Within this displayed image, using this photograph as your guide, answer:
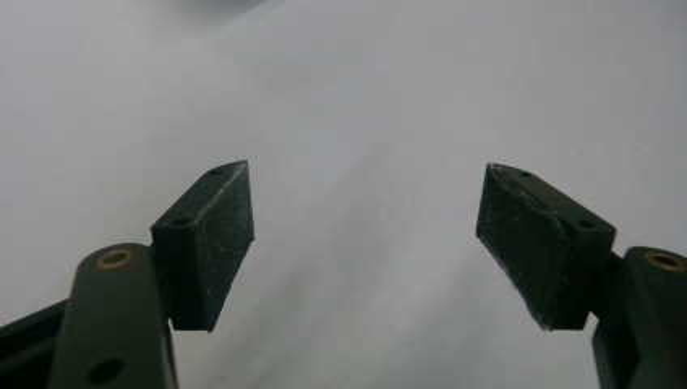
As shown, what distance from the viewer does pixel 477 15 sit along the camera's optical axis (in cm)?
23.3

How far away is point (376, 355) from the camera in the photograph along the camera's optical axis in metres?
0.147

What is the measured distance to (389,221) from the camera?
17.2cm

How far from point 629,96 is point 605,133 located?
0.037 meters

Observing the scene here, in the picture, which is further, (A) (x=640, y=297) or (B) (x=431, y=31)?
(B) (x=431, y=31)

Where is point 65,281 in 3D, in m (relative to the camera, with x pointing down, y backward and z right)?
(0.037, -0.149, -0.119)

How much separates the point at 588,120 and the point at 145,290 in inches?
9.40

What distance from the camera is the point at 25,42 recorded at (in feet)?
0.647

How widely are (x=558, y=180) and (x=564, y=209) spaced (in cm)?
13.1

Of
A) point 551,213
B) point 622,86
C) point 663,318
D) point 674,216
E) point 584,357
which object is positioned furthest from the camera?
point 622,86

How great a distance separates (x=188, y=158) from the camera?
0.580 feet

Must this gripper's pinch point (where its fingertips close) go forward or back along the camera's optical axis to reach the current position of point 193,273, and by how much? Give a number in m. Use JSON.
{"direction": "back", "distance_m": 0.034}

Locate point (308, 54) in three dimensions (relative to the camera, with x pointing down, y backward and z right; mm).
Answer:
(-84, -210, -21)

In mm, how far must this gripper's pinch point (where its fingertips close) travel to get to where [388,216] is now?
69

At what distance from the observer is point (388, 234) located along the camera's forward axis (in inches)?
6.65

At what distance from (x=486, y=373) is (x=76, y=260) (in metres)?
0.184

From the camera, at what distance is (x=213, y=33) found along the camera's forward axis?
8.31 inches

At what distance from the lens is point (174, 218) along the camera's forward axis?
0.074 meters

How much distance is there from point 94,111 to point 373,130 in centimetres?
14.8

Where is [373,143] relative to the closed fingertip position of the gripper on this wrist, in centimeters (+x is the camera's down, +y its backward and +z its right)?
(-2.3, -8.1, 1.1)

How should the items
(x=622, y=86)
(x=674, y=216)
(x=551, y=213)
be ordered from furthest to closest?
(x=622, y=86) → (x=674, y=216) → (x=551, y=213)

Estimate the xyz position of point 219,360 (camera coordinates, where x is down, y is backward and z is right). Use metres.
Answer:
(0.067, -0.142, -0.050)

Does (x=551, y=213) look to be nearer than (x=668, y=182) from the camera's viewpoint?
Yes

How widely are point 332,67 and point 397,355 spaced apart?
0.158 metres

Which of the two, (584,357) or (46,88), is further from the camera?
(46,88)

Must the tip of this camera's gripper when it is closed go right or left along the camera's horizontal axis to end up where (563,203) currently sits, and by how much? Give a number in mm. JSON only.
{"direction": "right", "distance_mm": 46}

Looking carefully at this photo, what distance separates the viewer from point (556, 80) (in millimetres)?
216
